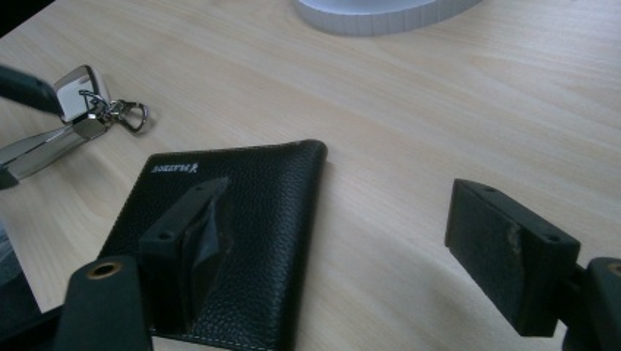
From the camera, how far is point x=59, y=272? Give it in centimetres.
Answer:
Estimated at 18.0 centimetres.
From the camera, how far is point x=585, y=214? Give it in centimetres.
Answer:
Estimated at 12.5 centimetres.
From the camera, how far is the metal key clip at pixel x=88, y=103? Give it in centimetres.
Answer:
Estimated at 24.3 centimetres.
